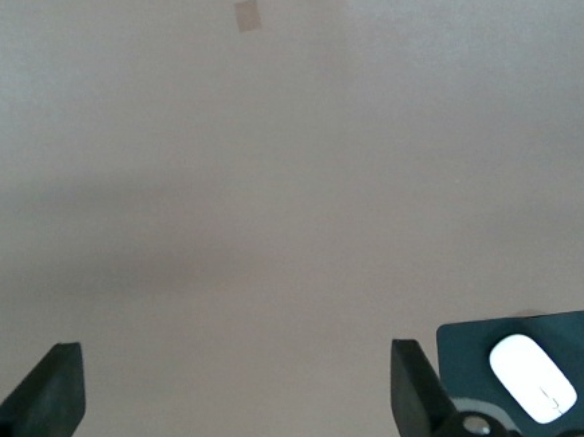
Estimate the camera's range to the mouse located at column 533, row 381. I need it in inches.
Roughly 22.2 inches.
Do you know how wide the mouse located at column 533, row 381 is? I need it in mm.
Something like 58 millimetres.
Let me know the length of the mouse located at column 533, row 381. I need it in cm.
I'd put the mouse located at column 533, row 381 at 10.7 centimetres.
